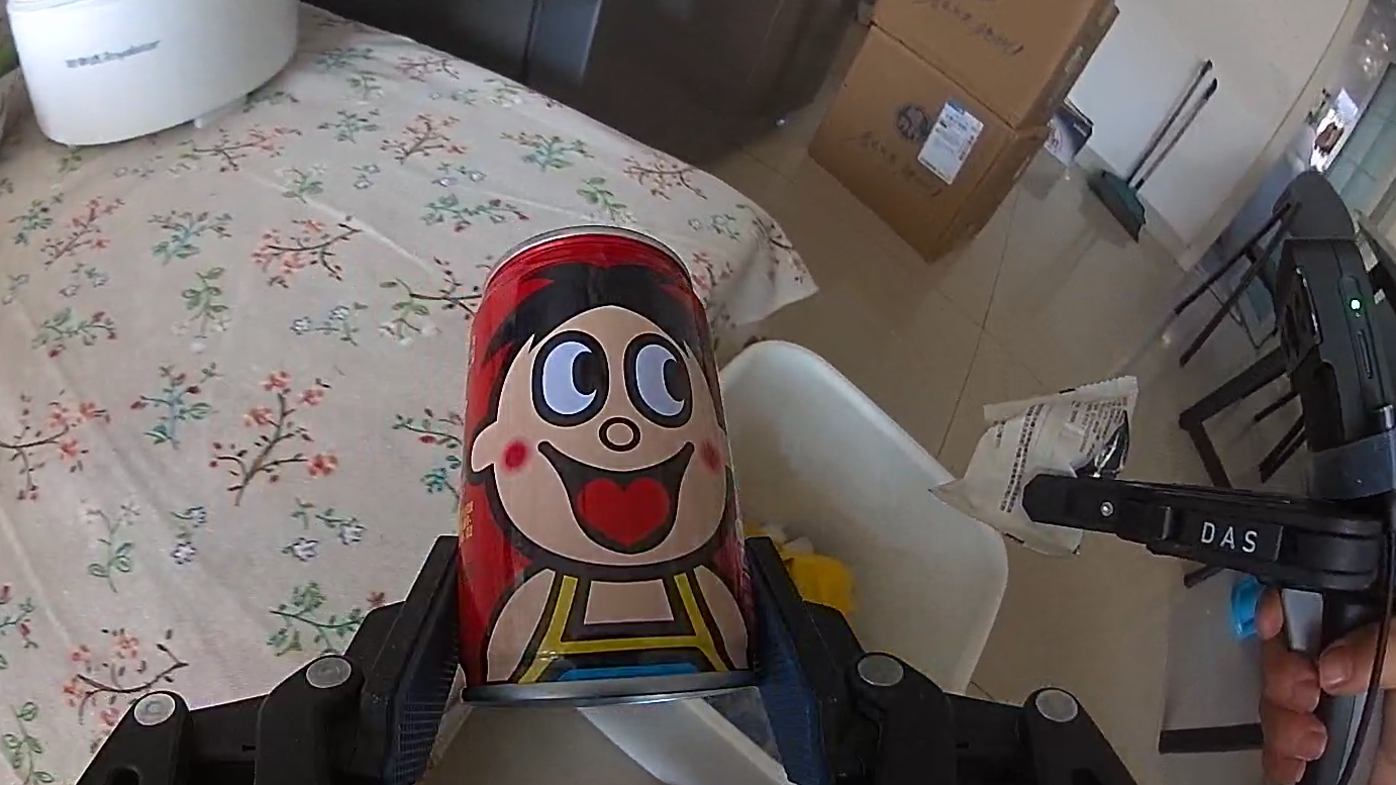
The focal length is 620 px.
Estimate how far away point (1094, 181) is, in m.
1.80
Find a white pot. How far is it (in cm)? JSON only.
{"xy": [154, 14], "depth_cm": 22.8}
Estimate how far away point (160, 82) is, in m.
0.27
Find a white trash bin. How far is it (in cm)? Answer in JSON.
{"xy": [870, 509], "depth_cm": 39.5}
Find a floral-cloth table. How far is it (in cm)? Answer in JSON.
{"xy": [121, 370], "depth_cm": 21.1}
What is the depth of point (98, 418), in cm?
19.6
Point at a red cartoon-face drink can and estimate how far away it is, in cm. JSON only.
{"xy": [597, 471], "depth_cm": 9.5}
